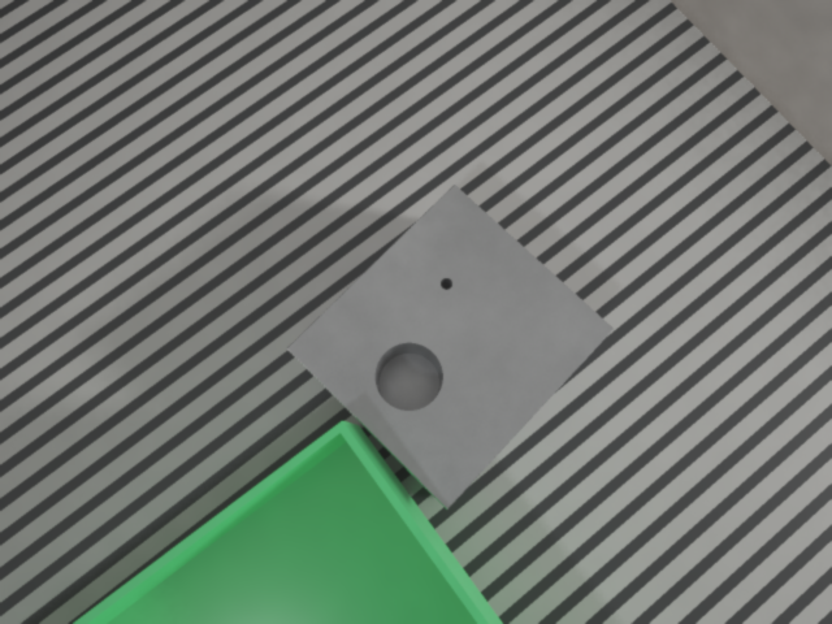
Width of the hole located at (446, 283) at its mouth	0.7 cm
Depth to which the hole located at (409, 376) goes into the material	4.3 cm
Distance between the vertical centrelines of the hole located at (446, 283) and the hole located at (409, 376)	5.5 cm
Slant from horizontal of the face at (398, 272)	0 degrees
